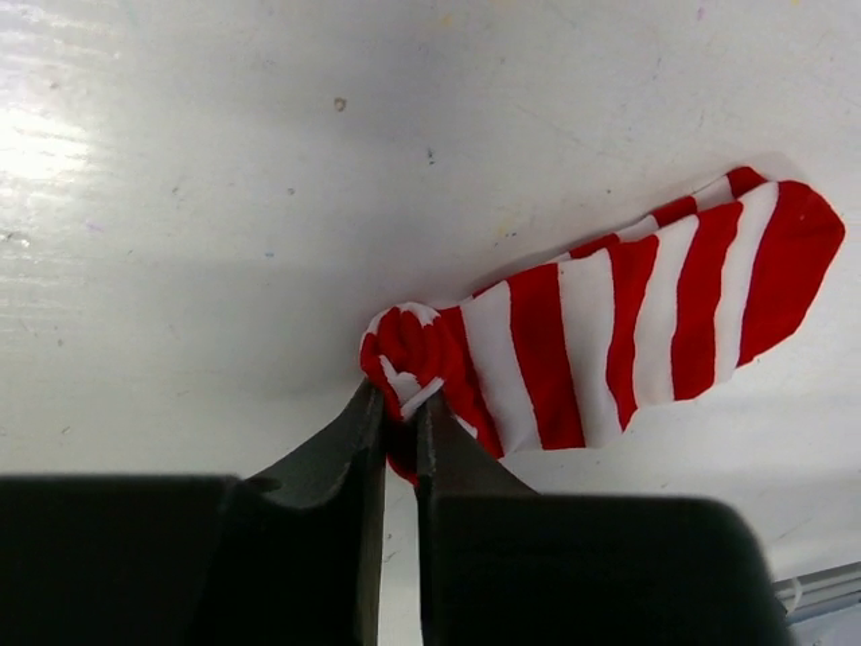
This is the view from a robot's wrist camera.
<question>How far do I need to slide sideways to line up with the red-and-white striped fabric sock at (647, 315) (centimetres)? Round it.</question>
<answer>Right 8 centimetres</answer>
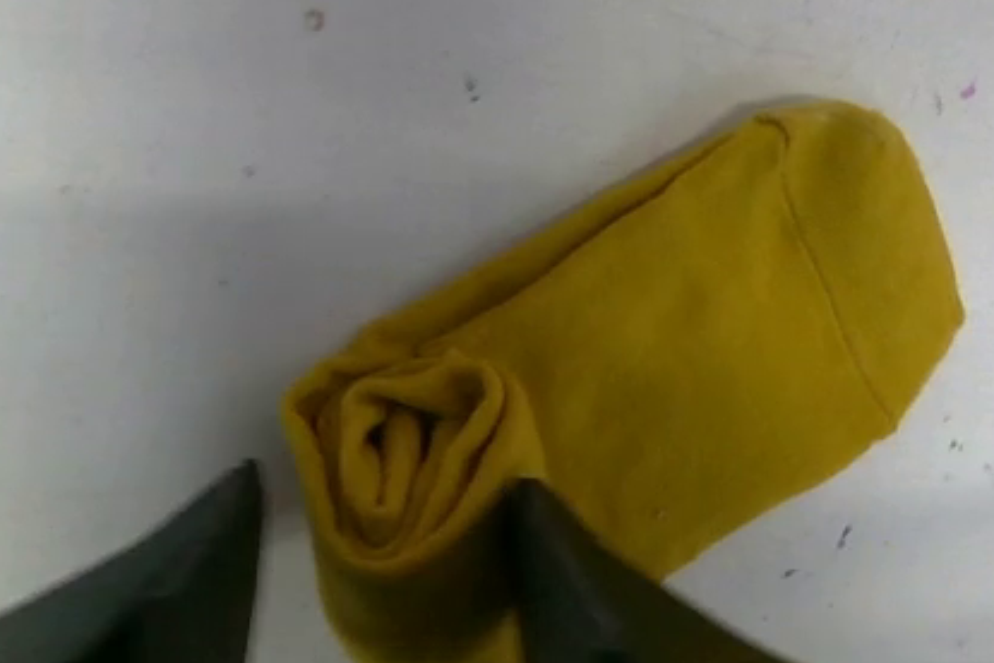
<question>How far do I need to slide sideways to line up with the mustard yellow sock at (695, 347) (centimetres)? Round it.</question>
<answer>Right 5 centimetres</answer>
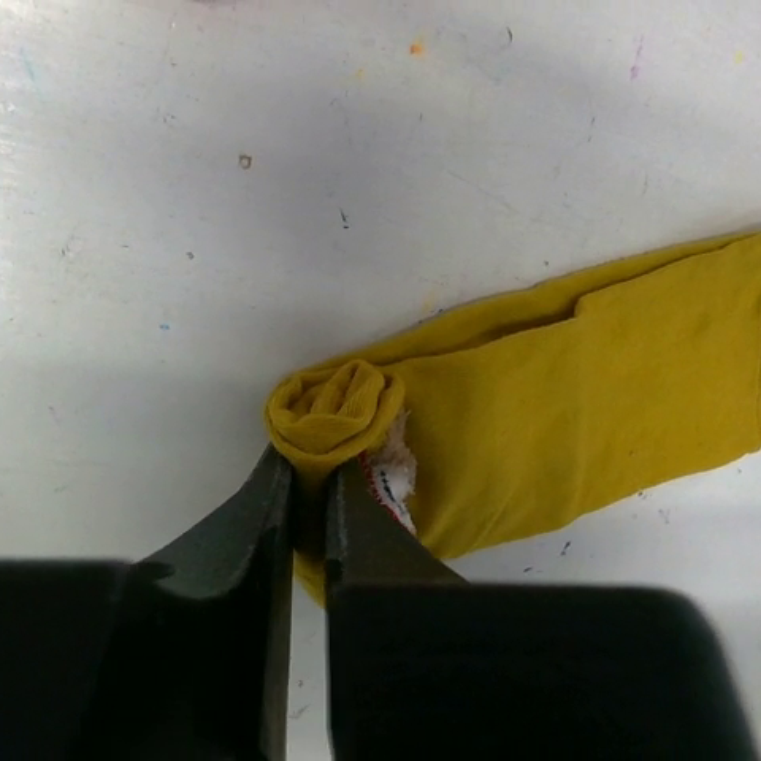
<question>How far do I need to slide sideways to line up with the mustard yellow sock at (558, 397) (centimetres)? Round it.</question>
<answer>Right 7 centimetres</answer>
